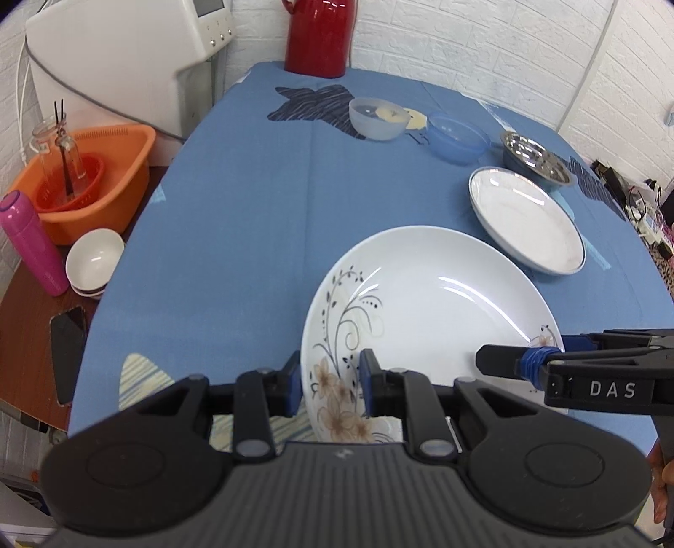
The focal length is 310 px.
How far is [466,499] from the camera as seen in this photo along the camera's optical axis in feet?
0.142

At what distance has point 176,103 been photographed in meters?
0.478

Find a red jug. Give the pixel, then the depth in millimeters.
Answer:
(321,36), 491 millimeters

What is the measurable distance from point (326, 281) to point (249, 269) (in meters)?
0.120

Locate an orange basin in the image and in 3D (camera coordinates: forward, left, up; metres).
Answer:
(125, 180), at (0.391, 0.355, 0.160)

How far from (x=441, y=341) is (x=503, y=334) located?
5.0 centimetres

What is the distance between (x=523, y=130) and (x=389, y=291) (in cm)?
70.0

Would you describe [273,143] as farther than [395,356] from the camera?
Yes

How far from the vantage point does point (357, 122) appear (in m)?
0.390

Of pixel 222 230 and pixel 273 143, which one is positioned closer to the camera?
pixel 222 230

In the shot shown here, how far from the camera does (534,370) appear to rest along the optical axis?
0.464ft

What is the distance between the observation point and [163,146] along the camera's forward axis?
550mm

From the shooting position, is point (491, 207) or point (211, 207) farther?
point (491, 207)

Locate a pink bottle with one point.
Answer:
(30, 242)

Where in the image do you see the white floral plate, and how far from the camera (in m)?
(426, 320), 0.194 m

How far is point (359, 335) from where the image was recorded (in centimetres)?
17.3

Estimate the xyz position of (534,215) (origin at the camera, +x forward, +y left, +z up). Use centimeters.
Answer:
(36.6, -25.3, 8.8)

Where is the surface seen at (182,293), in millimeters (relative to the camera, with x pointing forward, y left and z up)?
(229, 133, -10)

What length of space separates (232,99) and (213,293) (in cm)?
38.8

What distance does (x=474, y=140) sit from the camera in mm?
429

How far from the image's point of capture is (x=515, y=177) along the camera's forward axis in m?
0.380
